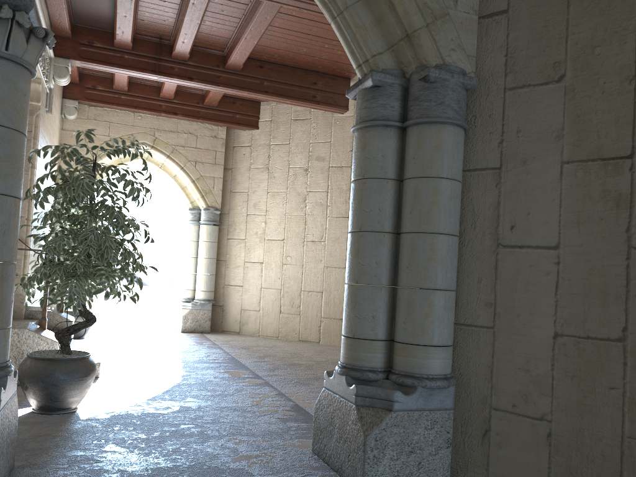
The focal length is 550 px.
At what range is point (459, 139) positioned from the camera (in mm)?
2321

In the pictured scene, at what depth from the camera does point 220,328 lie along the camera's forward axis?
7.96 meters

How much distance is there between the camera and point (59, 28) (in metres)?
5.44

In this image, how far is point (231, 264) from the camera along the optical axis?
26.0 ft

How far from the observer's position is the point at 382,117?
2.38m

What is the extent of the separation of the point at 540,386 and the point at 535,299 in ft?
1.14

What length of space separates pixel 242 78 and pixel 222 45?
1.38ft

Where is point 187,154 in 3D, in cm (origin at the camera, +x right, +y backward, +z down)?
(-181, -765, -152)

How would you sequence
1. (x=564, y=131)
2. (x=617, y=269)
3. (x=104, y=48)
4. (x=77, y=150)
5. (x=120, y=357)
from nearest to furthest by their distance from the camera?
(x=617, y=269)
(x=564, y=131)
(x=77, y=150)
(x=120, y=357)
(x=104, y=48)

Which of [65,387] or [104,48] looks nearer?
[65,387]

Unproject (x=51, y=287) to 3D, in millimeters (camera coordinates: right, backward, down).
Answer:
(-1464, -3027, 131)

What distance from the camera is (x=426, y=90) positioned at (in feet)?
7.57

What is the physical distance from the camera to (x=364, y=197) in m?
2.40

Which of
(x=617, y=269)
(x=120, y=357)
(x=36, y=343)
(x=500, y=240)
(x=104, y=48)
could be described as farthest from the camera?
(x=104, y=48)

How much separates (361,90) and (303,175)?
5.13 meters

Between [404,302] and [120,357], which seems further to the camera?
[120,357]

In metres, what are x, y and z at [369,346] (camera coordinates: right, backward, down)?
(0.22, -2.35, 0.35)

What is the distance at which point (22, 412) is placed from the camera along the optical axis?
3.05 m

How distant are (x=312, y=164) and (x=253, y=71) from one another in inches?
63.2

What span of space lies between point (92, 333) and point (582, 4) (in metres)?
6.31

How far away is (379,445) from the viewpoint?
2.17 meters

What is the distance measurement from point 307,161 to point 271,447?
536cm

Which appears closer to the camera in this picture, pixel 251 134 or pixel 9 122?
pixel 9 122
